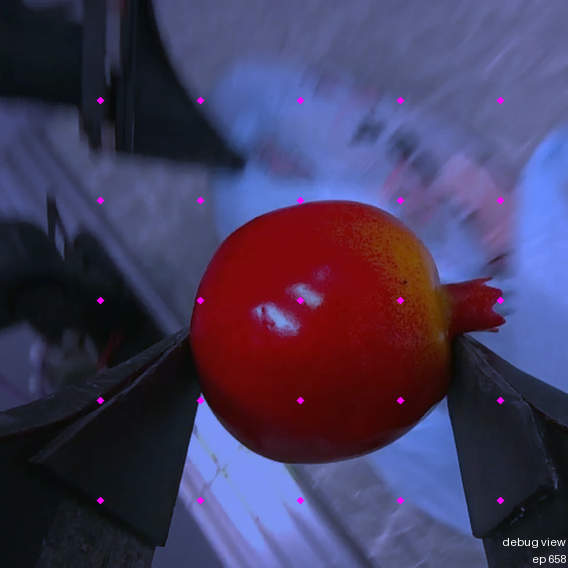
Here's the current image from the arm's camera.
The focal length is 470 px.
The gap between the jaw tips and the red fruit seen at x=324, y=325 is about 0.04 m.
